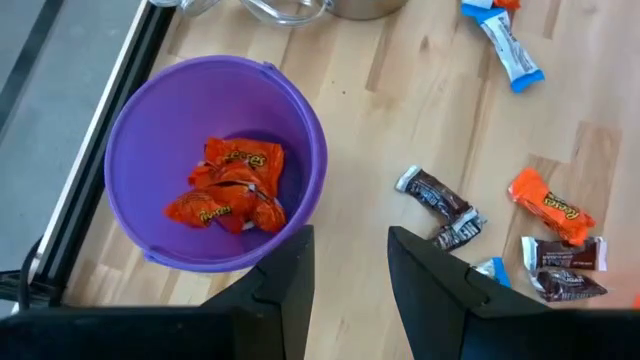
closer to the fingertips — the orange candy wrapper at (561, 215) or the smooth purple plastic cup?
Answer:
The smooth purple plastic cup
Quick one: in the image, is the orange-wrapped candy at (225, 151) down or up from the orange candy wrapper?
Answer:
Up
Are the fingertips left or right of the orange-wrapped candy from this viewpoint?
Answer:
Right
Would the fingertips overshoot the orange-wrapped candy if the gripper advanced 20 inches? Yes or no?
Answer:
Yes
